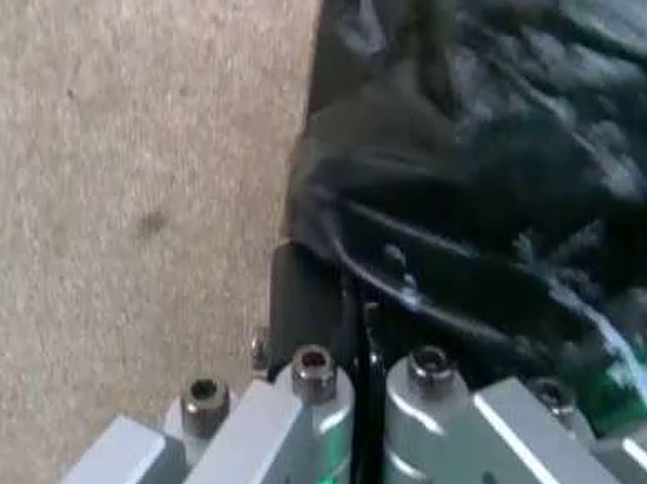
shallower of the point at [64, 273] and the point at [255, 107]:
The point at [64, 273]
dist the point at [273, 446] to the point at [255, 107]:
33.8 centimeters
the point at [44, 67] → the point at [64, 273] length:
11.6 centimeters
